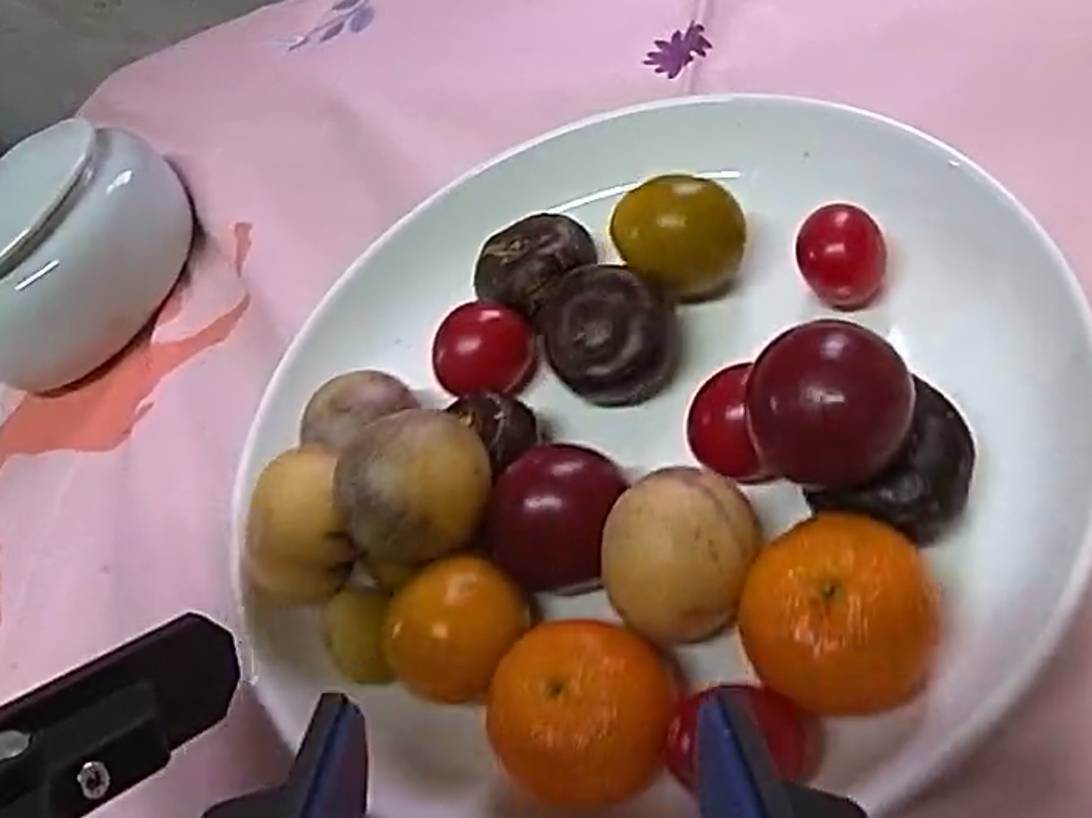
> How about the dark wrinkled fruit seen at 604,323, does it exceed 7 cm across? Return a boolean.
false
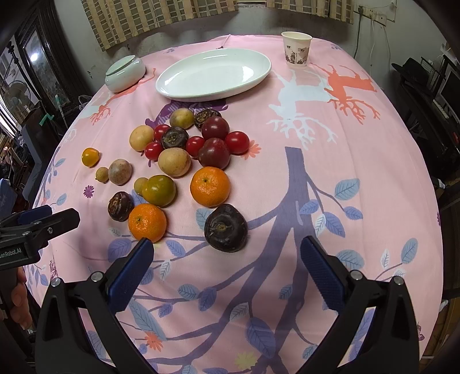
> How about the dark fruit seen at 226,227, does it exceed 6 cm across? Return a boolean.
false
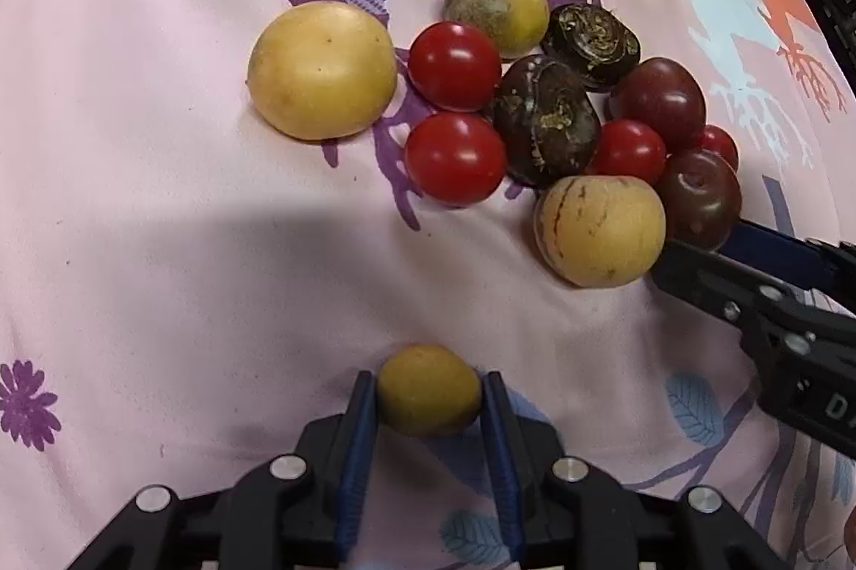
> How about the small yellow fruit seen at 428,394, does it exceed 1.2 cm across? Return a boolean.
true
